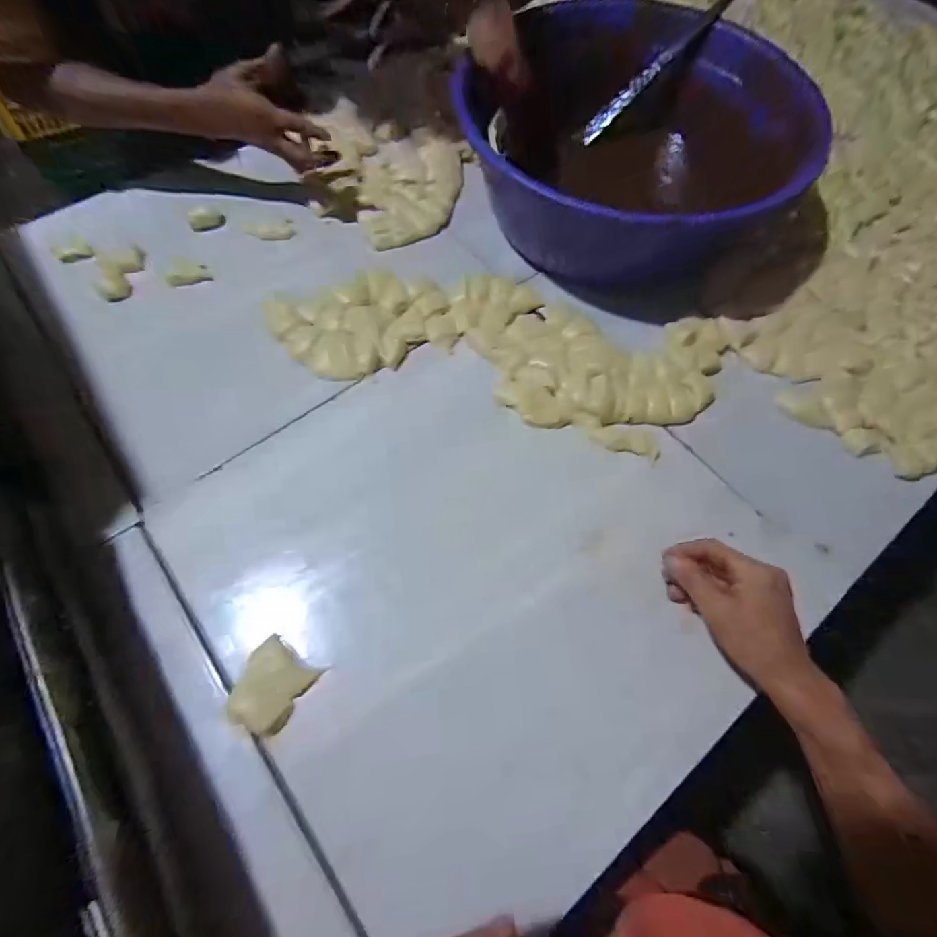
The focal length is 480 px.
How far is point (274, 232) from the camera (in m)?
0.64
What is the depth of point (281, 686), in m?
0.40
